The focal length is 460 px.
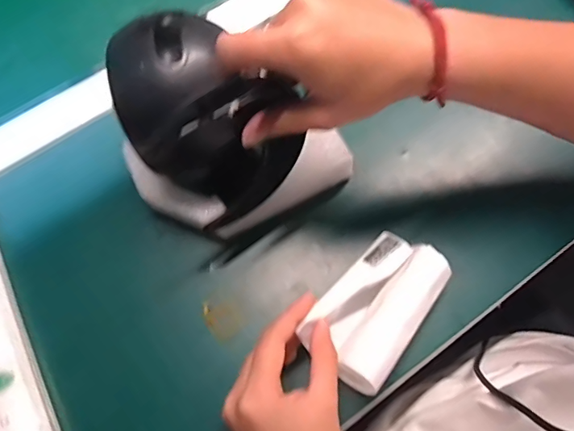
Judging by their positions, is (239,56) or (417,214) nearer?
(239,56)

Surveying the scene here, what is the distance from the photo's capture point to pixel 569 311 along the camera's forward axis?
1.687ft

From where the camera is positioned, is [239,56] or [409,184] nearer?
[239,56]

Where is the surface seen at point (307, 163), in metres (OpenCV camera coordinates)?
(0.017, -0.042, 0.369)

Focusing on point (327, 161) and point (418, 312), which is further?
point (327, 161)

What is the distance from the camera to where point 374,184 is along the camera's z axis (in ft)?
1.33

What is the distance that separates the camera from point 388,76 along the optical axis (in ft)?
0.81

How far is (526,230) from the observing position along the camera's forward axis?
1.214 feet

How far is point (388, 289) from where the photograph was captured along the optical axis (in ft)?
1.07

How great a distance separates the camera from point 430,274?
0.33 metres

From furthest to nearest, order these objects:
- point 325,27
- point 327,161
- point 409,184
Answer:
1. point 409,184
2. point 327,161
3. point 325,27

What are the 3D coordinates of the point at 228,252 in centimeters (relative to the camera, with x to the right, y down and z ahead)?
(-4.8, 3.0, 38.2)

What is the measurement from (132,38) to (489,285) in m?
0.32

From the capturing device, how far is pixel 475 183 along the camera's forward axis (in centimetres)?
39.7

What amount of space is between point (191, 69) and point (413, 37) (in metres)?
0.13

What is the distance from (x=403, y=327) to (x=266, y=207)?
0.15m

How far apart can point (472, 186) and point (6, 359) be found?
398 mm

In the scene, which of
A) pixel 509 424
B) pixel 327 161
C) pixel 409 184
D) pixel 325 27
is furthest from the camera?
pixel 409 184

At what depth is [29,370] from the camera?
35.4 centimetres

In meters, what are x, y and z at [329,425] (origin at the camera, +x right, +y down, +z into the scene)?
(0.028, 0.136, 0.293)

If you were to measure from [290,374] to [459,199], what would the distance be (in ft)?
0.69

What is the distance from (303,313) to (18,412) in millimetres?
218

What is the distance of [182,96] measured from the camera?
11.26 inches
